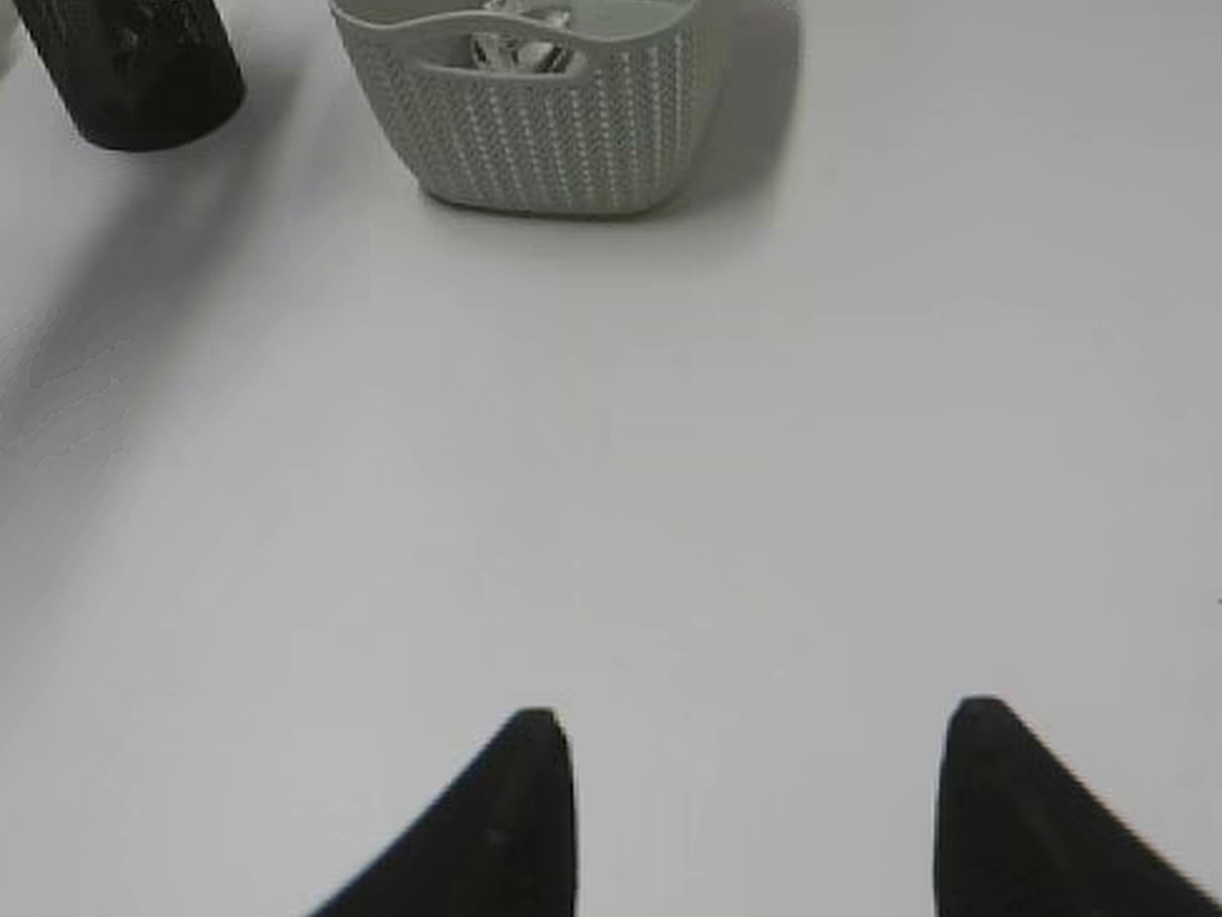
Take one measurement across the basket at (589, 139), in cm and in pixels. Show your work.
Actual size ~ 13.8 cm
Edge pixels: (371, 101), (714, 101)
Size in pixels = 714 - 371 = 343 px
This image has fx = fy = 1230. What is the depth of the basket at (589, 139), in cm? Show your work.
Depth = focal length * actual size / size in pixels = 1230 * 13.8 / 343 = 49.5 cm
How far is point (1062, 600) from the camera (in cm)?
40.2
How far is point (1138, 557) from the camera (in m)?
0.41
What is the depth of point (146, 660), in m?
0.39
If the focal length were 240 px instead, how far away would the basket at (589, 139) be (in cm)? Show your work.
Depth = focal length * actual size / size in pixels = 240 * 13.8 / 343 = 9.7 cm
